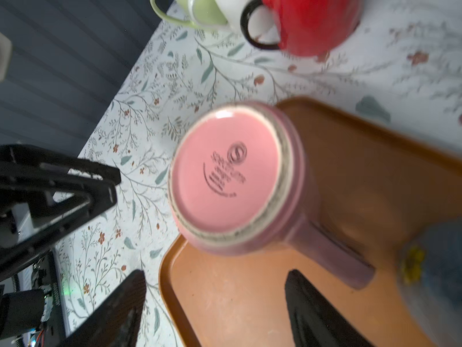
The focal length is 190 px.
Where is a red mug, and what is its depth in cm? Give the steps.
Position in the image: (315, 24)
Endpoints: (241, 28), (355, 28)
Size in pixels = 355 − 241 = 114 px
Real size ≈ 12.1 cm
Distance = focal length × real size ÷ size in pixels = 190 × 12.1 ÷ 114 = 20.2 cm
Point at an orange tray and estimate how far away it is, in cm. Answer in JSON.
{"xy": [392, 186], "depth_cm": 15.6}
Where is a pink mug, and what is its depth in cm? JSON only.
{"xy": [244, 197], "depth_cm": 9.8}
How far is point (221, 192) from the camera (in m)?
0.106
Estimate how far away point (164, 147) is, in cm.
32.1
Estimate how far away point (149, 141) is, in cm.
34.6
